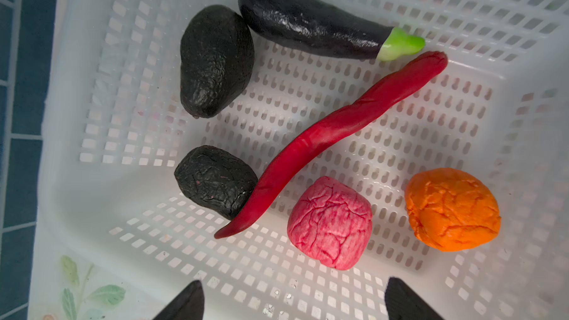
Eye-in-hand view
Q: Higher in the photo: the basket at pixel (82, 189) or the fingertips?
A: the basket at pixel (82, 189)
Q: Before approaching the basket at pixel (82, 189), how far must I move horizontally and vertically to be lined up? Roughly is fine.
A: left 0.16 meters; up 0.00 meters
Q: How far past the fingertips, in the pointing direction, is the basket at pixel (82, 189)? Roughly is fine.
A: about 0.07 meters
